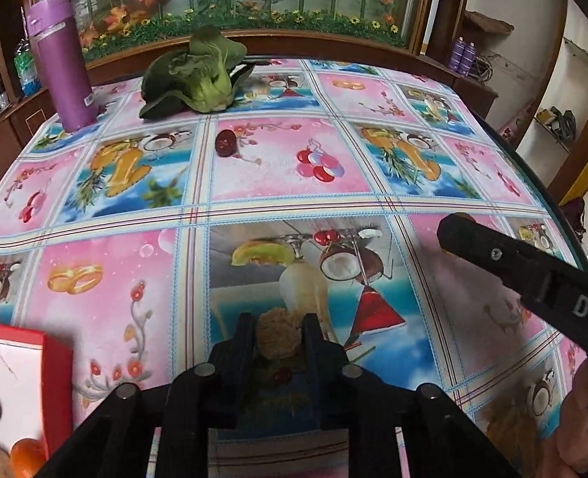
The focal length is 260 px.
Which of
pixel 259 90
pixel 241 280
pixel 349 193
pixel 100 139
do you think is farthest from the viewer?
pixel 259 90

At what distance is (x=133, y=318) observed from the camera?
12.0 centimetres

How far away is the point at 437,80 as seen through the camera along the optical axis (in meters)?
1.023

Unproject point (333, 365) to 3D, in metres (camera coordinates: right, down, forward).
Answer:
(0.013, 0.041, 0.077)

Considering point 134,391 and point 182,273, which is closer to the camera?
point 134,391

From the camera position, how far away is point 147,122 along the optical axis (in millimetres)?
249

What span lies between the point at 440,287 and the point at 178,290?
6.51 inches

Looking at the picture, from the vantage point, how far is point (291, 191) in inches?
7.48

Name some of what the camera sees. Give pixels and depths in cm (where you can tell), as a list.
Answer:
- table [279, 181]: 19.6 cm
- orange [27, 461]
- red box [57, 384]
- biscuit [278, 336]: 10.6 cm

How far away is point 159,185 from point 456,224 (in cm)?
20.2

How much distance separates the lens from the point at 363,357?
0.123 m

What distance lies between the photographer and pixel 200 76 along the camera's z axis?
0.711ft

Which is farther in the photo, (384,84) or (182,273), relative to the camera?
(384,84)

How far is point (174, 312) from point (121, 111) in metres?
0.316

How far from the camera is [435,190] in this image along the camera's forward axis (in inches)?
8.56

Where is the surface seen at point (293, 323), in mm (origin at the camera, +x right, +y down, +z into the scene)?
(0, 37, 110)

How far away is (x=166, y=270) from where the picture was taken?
141 millimetres

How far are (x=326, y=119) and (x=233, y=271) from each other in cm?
21.0
